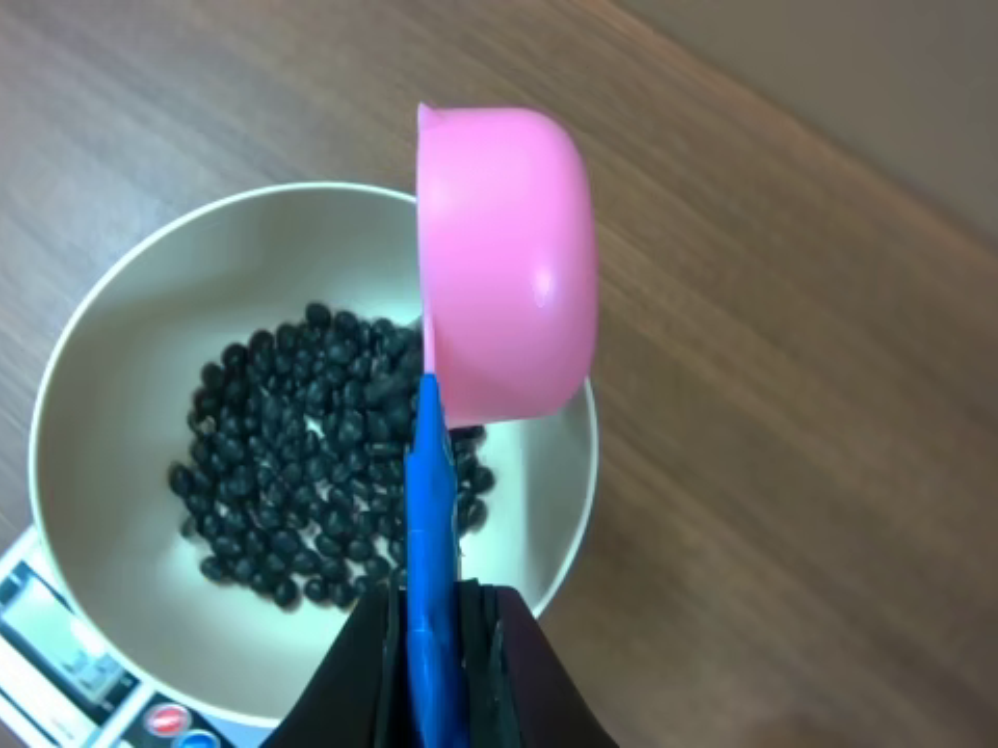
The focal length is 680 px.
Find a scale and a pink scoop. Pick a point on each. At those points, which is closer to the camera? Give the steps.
Scale: pixel (21, 651), depth ≈ 25.0 cm
Pink scoop: pixel (506, 239), depth ≈ 12.5 cm
Comparison: 12.5 < 25.0
Closer: pink scoop
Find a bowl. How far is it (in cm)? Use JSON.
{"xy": [294, 246], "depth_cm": 24.8}
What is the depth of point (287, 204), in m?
0.233
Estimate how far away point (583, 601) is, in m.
0.290
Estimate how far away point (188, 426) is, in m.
0.256
